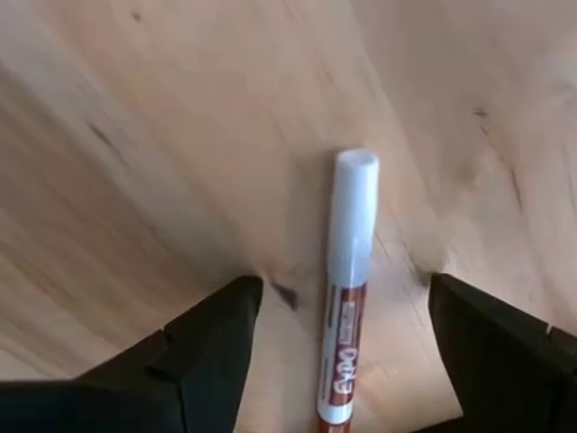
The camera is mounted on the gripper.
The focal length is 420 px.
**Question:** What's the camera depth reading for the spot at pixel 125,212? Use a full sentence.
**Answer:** From the lens, the spot at pixel 125,212 is about 93 mm away.

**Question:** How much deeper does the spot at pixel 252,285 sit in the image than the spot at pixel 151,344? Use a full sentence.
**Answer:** The difference in camera distance, the spot at pixel 252,285 minus the spot at pixel 151,344, is 30 mm.

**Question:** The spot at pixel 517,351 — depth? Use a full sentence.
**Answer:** The range from the camera to the spot at pixel 517,351 is 67 mm.

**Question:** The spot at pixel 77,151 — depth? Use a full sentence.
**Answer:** Relative to the camera, the spot at pixel 77,151 sits at a depth of 84 mm.

